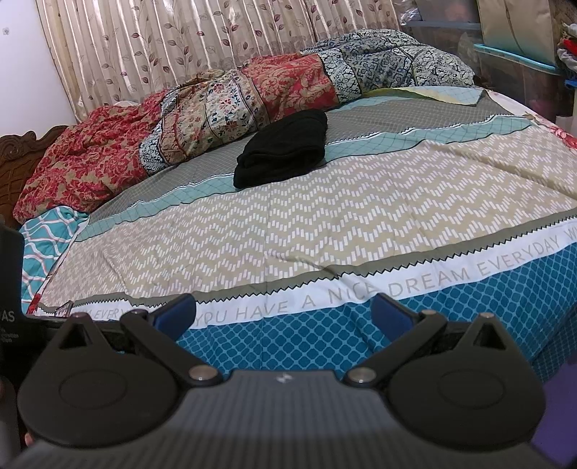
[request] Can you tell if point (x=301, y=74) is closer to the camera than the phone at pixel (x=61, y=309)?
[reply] No
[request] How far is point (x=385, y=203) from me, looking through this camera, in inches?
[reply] Approx. 14.3 inches
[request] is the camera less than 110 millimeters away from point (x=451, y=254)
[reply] No
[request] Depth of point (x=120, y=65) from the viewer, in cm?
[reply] Approx. 108.4 centimeters
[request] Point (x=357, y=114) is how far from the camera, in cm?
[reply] Approx. 64.6 centimeters
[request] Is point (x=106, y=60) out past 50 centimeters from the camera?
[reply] Yes
